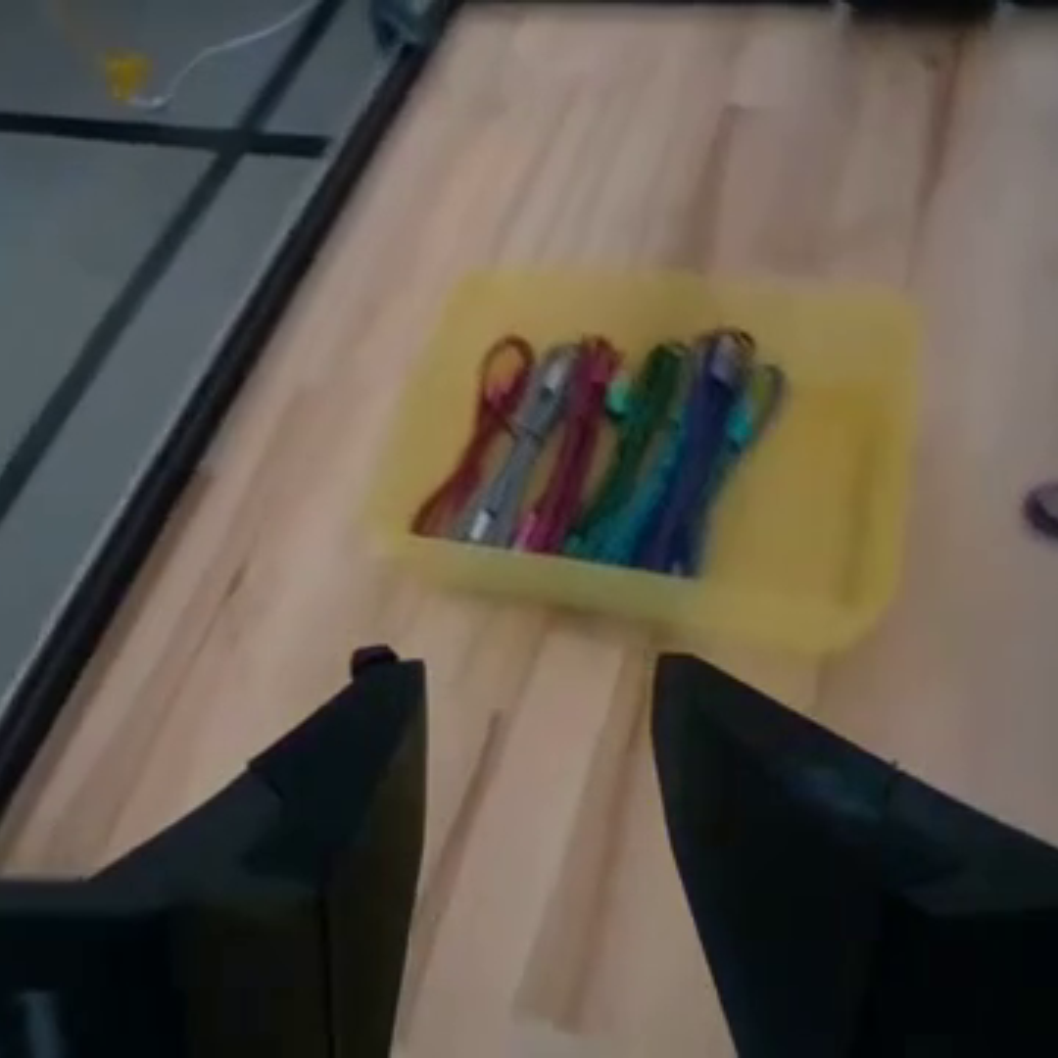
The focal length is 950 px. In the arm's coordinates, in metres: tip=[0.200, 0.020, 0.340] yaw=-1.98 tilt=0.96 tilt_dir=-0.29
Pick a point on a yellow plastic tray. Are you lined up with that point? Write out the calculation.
Yellow plastic tray: at (794, 589)
Going straight down, the gripper lands at: (635, 1055)
Gap right in the picture ≈ 0.102 m
Gap up in the picture ≈ 0.209 m
Picture right, in the arm's axes = (cos(yaw), sin(yaw)) = (cos(-1.98), sin(-1.98)) = (-0.398, -0.917)
Picture up, in the arm's axes = (-sin(yaw), cos(yaw)) = (0.917, -0.398)
Move = gap right * picture right + gap up * picture up = 0.102 * (-0.398, -0.917) + 0.209 * (0.917, -0.398) = (0.151, -0.177) m
Target = tip + move = (0.200, 0.020) + (0.151, -0.177) = (0.351, -0.157) m
Distance to move = sqrt(0.151^2 + (-0.177)^2) = 0.233 m
Lined up (within 0.02 m)? 0.233 >= 0.02, so no
